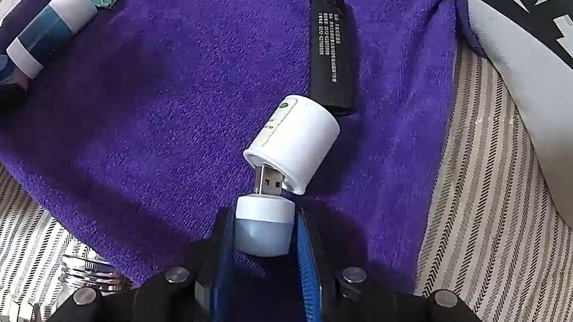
> How far back from the lens is the towel? I need it in cm. Answer in JSON.
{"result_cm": 15.5}
> How far back from the lens is the cylinder at pixel (301, 131)? I need it in cm. Answer in JSON.
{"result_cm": 11.4}
> Teleop here, how wide is the cylinder at pixel (301, 131) so I can set the jaws? I need it in cm. Answer in JSON.
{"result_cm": 2.6}
